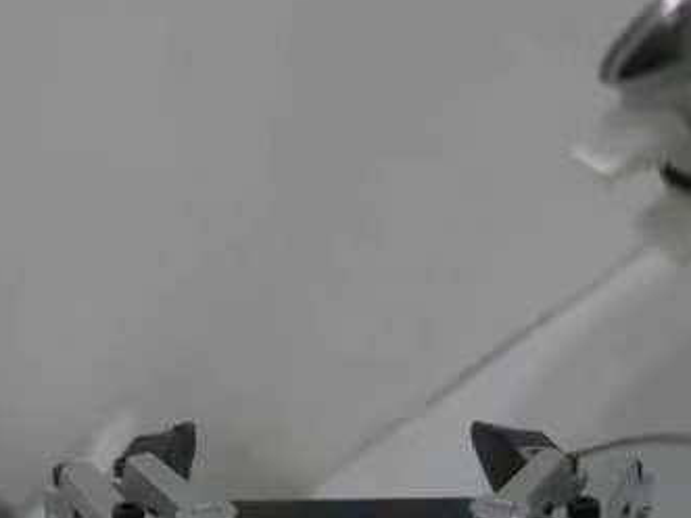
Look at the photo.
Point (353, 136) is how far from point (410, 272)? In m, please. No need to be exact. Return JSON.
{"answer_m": 0.15}

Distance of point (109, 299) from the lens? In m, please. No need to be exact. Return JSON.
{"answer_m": 0.73}

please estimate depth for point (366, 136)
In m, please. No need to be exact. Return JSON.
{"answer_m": 0.69}

